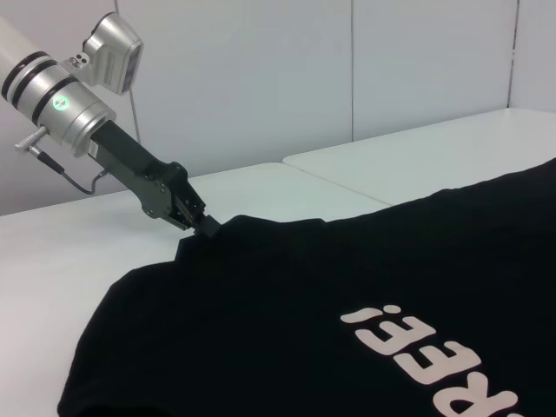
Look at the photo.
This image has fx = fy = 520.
Say the depth of the spot at (431, 60). Measure in inches. No need to be exact. Digits only.
41

Give me the direct distance from the spot at (141, 249) to the spot at (326, 265). Measure in inches. No need to be exact. Digits only.
8

Please identify which of the spot at (141, 249) and the spot at (381, 391) is nearest the camera.
spot at (381, 391)

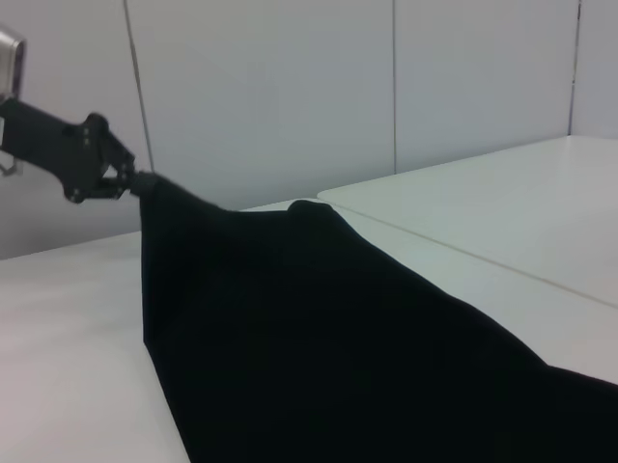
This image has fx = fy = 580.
Say the depth of the spot at (89, 15). Measure in inches. No need to be exact. Digits only.
28

Give me the direct distance from the spot at (557, 119) to the spot at (89, 15). Measure in inches. No need to be exact. Digits only.
33

Please identify which of the spot at (212, 17) and the spot at (551, 20) is nearest the camera.
spot at (212, 17)

